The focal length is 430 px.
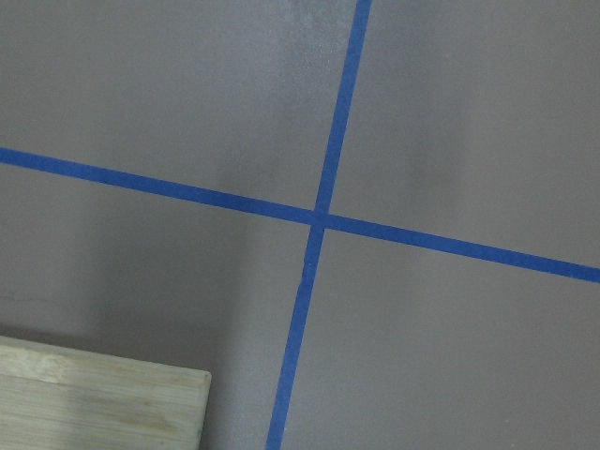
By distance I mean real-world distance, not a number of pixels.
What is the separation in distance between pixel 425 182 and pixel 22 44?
29.6cm

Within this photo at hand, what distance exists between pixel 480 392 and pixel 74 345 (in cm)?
28.7

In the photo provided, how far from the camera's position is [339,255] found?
1.006 feet

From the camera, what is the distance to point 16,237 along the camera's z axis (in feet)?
0.963

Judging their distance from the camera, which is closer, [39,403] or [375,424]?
[39,403]

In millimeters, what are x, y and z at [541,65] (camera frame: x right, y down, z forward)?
(177, -117, 317)

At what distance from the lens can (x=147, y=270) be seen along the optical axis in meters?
0.298

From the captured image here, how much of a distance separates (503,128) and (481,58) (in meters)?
0.054

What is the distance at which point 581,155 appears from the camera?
0.318 metres

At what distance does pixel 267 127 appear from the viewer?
30.5 centimetres

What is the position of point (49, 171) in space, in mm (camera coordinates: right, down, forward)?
(-172, -36, 296)

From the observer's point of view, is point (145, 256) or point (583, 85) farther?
point (583, 85)

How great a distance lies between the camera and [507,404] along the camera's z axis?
31.3cm

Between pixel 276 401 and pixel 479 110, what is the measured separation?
0.254 m

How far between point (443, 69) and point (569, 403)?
10.26 inches

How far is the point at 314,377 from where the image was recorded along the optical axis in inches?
11.99

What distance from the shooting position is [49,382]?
275mm

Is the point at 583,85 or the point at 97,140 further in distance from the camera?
the point at 583,85

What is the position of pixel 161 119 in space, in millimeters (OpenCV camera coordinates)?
(-96, -72, 301)

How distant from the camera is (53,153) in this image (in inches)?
11.65

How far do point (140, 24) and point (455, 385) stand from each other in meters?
0.339
